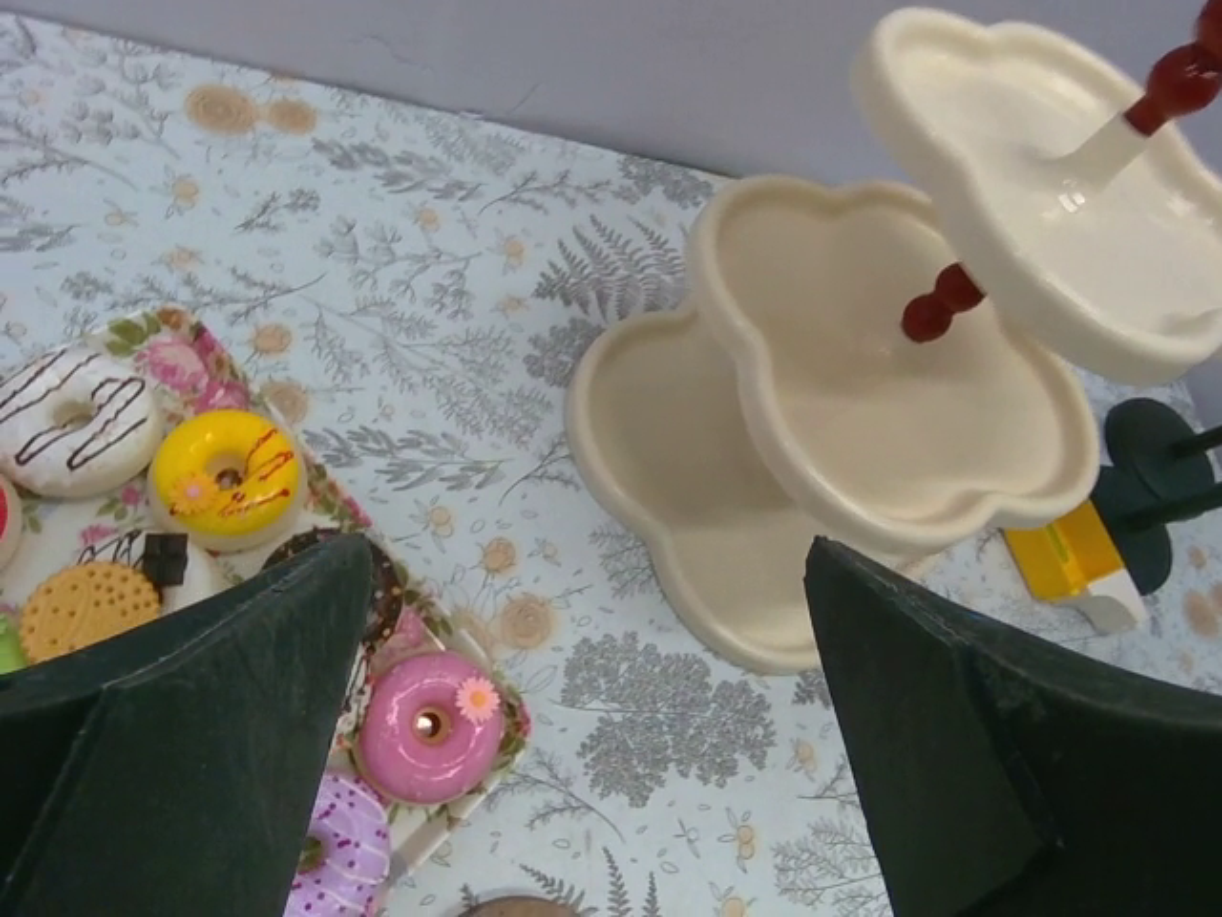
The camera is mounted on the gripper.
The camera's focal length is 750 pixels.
The estimated width of the pink donut at (426,744) is 2.4 inches.
To grasp the yellow donut at (226,476), the gripper must open about 2.6 inches.
Seen from the camera, the yellow donut at (226,476) lies at a depth of 14.3 inches.
